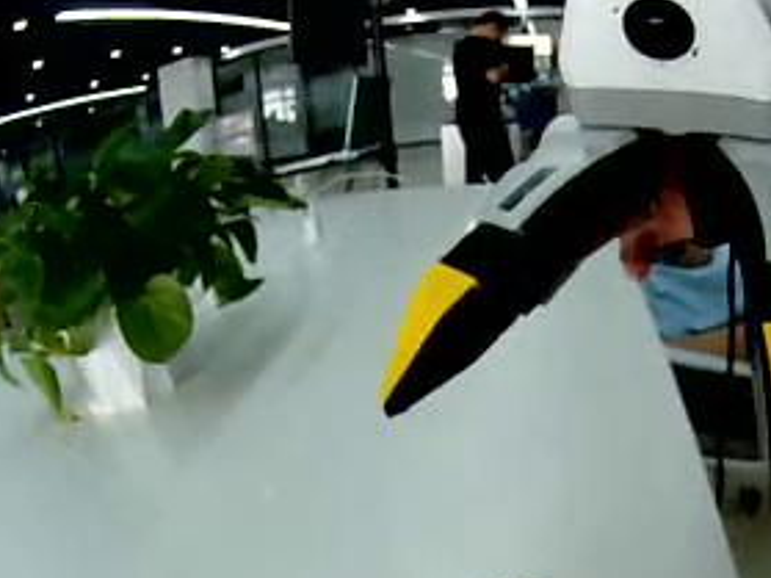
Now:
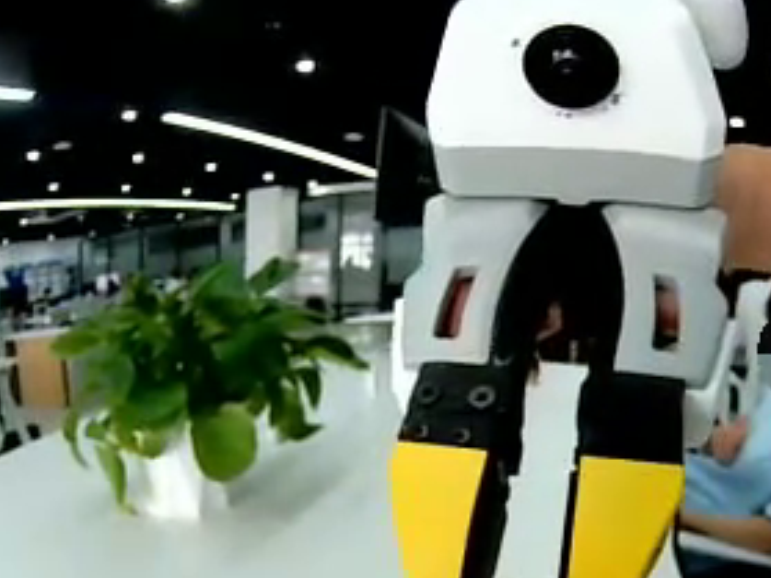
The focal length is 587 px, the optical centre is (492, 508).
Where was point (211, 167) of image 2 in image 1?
[115, 54]
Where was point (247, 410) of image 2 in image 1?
[177, 280]
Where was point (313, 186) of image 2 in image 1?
[226, 50]
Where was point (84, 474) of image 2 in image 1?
[16, 392]
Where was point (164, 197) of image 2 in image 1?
[71, 96]
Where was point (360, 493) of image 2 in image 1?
[316, 342]
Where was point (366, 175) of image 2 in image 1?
[280, 29]
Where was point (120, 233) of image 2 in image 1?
[32, 143]
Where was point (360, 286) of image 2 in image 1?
[287, 139]
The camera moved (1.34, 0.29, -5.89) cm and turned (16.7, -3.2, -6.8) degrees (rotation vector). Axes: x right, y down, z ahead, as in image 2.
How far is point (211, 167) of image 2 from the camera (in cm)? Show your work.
In image 1: (115, 54)
Lens distortion: too large to triangulate
Depth by eye ≈ 510.3 cm
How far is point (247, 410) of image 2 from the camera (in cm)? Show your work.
In image 1: (177, 280)
Lens distortion: too large to triangulate
Depth by eye ≈ 59.0 cm
